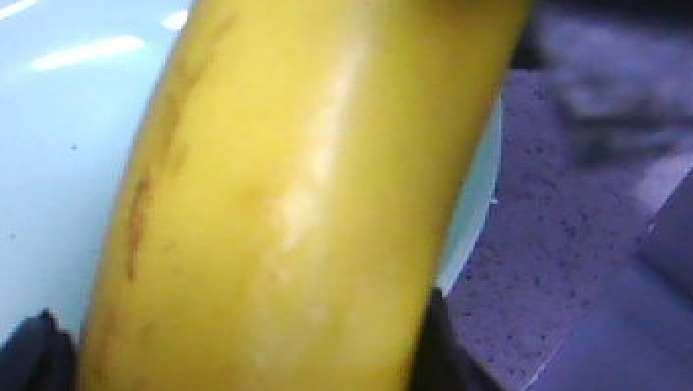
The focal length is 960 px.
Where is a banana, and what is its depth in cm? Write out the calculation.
Pixel: (326, 89)
Edges: (123, 182), (439, 254)
Apparent size = sqrt((439 - 123)^2 + (254 - 182)^2) = 324 px
Real size ≈ 3.5 cm
Depth = focal length * real size / apparent size = 960 * 3.5 / 324 = 10.4 cm
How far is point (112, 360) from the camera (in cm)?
10.0
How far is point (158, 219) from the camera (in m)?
0.099
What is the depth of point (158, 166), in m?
0.101
